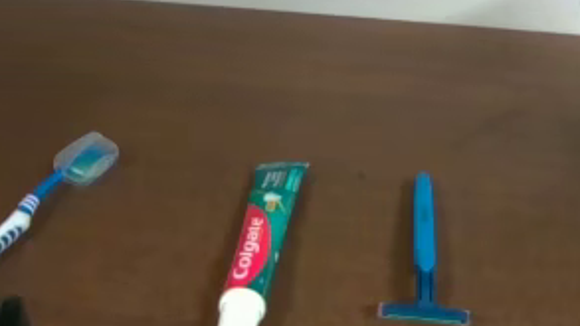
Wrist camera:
### Between the point at (101, 265) and the point at (226, 168), which is at greater depth?
the point at (226, 168)

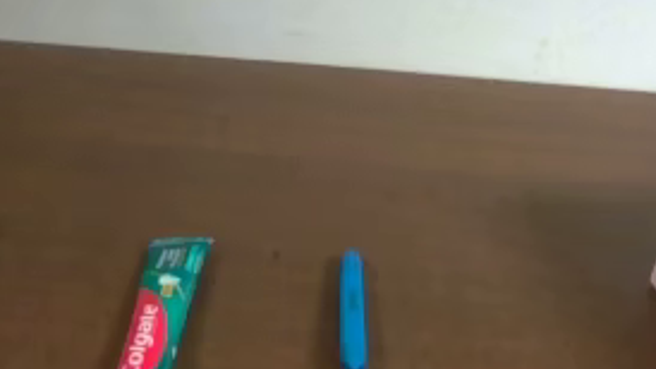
### Between the point at (374, 295) and the point at (405, 192), which is at greater depth?
the point at (405, 192)

